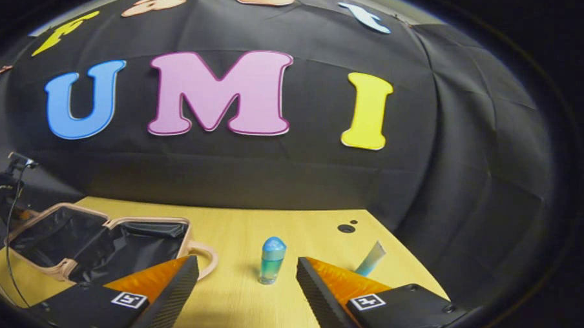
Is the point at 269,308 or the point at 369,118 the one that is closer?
the point at 269,308

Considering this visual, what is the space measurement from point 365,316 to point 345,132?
0.534 m

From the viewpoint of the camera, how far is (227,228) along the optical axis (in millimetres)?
484

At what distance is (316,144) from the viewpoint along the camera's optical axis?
540 millimetres

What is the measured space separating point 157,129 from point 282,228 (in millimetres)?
468

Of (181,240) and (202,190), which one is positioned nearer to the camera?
(181,240)

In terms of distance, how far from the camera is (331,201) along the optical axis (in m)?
0.644

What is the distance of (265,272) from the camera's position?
11.21 inches

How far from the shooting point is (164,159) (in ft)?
1.543

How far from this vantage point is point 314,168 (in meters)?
0.575

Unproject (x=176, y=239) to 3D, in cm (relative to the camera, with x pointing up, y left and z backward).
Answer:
(-20.2, 27.5, -37.8)

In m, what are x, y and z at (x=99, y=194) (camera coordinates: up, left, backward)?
(-0.093, 0.716, -0.455)

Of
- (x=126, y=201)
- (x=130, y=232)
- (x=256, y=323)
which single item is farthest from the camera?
(x=126, y=201)

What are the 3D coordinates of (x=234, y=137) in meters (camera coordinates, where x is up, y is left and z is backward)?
(0.079, 0.143, -0.488)

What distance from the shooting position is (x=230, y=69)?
406 mm

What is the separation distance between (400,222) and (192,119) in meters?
0.951

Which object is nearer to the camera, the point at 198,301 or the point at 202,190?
the point at 198,301

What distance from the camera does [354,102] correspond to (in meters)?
0.507

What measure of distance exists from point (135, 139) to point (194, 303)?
1.655ft

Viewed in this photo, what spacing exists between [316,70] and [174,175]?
530mm

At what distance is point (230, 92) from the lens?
431mm

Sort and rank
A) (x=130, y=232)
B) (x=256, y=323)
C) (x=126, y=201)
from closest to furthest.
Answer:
(x=256, y=323), (x=130, y=232), (x=126, y=201)

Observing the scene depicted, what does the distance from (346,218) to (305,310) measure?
417 mm
